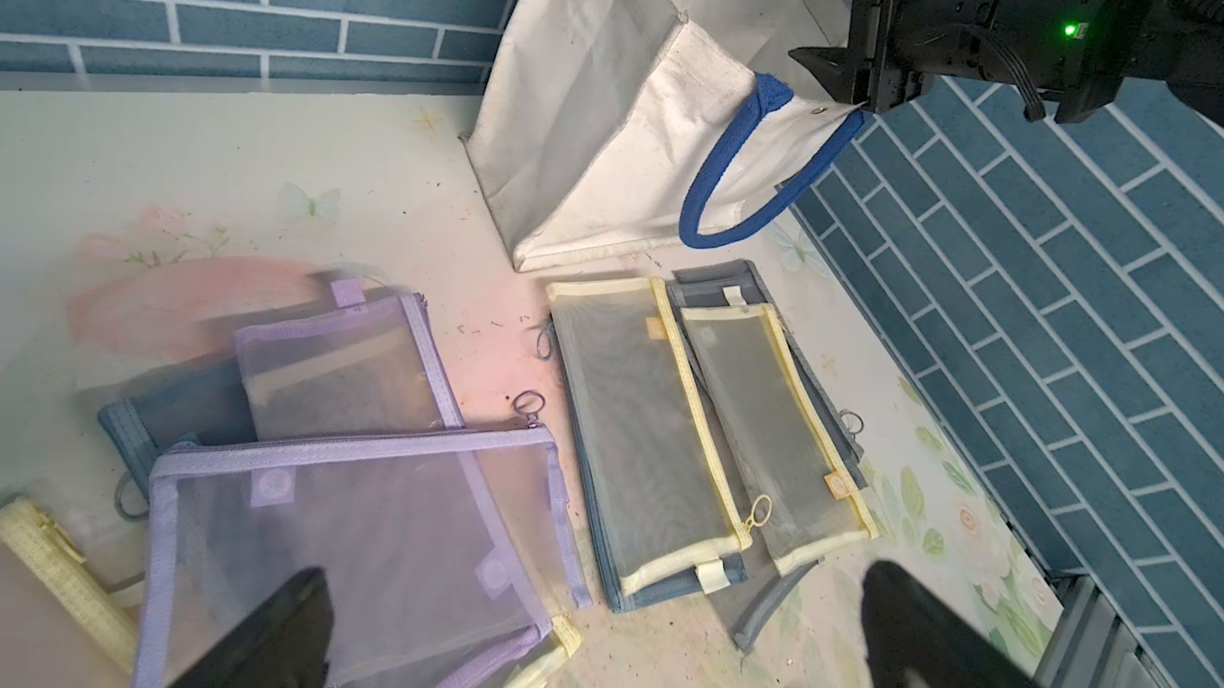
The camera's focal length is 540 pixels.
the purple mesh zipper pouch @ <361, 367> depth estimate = 14.5in
